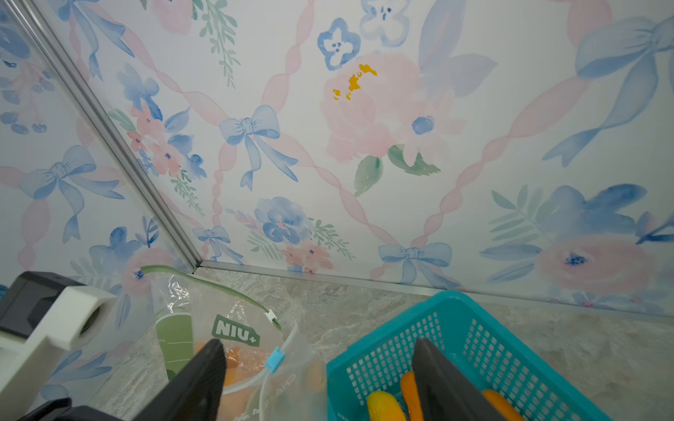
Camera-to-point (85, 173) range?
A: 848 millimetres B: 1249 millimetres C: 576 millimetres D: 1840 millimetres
C
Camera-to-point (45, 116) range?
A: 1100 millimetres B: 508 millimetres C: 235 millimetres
B
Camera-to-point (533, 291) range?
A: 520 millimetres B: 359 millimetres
A
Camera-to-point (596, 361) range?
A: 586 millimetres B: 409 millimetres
B
